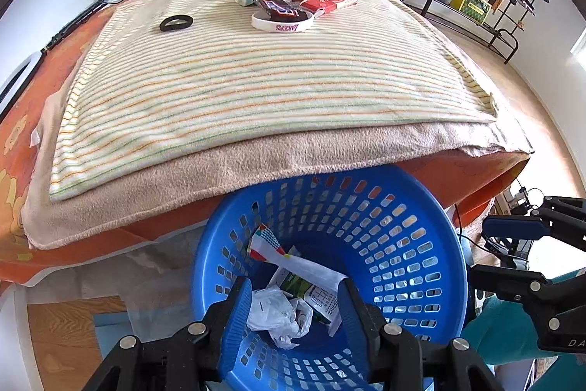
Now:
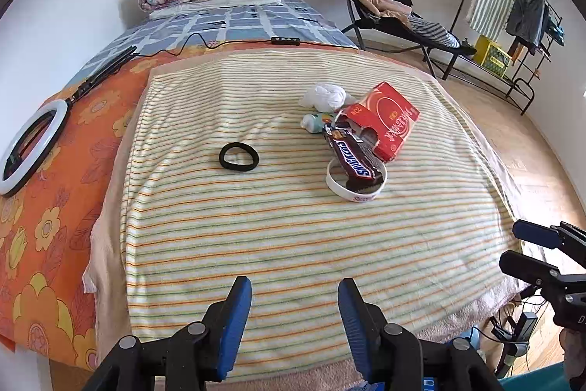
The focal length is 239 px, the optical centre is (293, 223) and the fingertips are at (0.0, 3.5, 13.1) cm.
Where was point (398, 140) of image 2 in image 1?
[329, 2]
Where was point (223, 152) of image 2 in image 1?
[164, 22]
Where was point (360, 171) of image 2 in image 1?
[282, 11]
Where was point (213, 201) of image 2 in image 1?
[149, 48]
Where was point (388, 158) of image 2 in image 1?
[315, 8]
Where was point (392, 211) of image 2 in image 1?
[320, 38]
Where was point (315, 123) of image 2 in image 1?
out of view
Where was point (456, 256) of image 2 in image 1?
[404, 81]
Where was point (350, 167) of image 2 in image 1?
[273, 9]
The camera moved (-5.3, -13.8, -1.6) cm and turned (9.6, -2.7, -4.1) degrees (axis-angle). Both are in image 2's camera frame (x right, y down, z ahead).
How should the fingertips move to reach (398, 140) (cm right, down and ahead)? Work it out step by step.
In image 1: (329, 2)
Lens distortion: too large to triangulate
Depth ≈ 26.1 cm
Right of the camera ≈ 12.9 cm
Down from the camera ≈ -10.1 cm
Offset = (right, down, depth) − fingertips = (12.9, -10.1, 26.1) − (0.0, 3.5, 13.1) = (12.9, -13.6, 13.0) cm
Between the fingers? no
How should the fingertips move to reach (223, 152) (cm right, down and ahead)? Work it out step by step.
In image 1: (164, 22)
Lens distortion: too large to triangulate
Depth ≈ 23.2 cm
Right of the camera ≈ -7.2 cm
Down from the camera ≈ -7.3 cm
Offset = (right, down, depth) − fingertips = (-7.2, -7.3, 23.2) − (0.0, 3.5, 13.1) = (-7.2, -10.8, 10.1) cm
Between the fingers? no
